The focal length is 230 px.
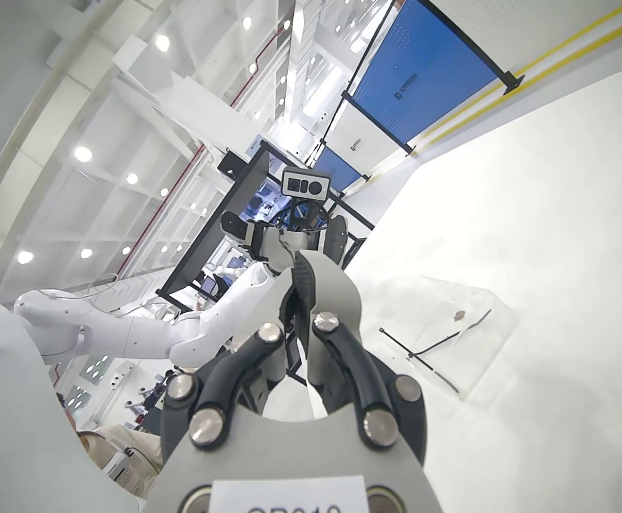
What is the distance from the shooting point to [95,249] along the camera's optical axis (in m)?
3.447

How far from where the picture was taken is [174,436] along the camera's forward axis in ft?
0.200

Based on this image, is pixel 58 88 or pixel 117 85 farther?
pixel 117 85

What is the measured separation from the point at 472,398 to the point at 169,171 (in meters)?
4.834

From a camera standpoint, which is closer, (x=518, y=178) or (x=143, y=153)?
(x=518, y=178)

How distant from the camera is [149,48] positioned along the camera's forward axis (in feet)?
6.584

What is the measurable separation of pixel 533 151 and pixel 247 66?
5036 mm

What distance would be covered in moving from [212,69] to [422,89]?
130.37 inches

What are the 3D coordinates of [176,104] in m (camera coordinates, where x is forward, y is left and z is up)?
(2.634, 1.508, 1.624)

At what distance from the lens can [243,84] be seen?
423.1 centimetres

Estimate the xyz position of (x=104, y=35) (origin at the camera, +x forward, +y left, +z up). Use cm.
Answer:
(186.1, 179.3, 185.6)

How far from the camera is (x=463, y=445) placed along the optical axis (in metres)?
0.175

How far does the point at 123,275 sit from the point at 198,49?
145.34 inches

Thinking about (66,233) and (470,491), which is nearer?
(470,491)

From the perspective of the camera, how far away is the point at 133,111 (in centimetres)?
274.6

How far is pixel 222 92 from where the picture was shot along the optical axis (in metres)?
3.900

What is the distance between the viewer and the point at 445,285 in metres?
0.300
